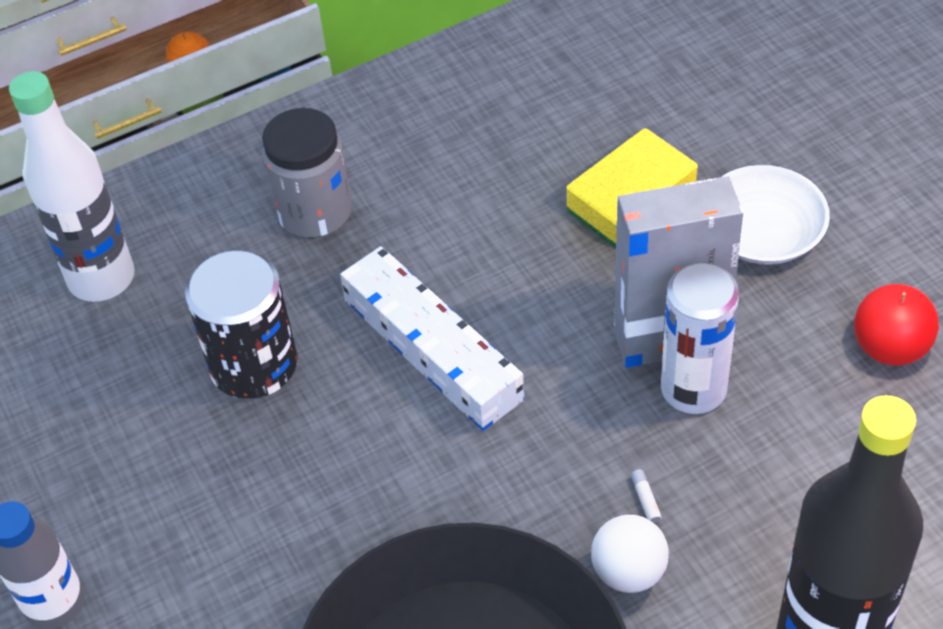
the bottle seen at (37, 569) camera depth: 3.8 ft
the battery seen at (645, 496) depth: 4.1 ft
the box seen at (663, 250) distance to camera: 4.0 ft
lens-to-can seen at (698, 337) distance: 4.0 ft
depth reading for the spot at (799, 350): 4.4 ft
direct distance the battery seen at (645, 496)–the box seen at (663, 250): 0.6 ft
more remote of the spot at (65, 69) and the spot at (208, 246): the spot at (65, 69)
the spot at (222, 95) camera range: 9.2 ft
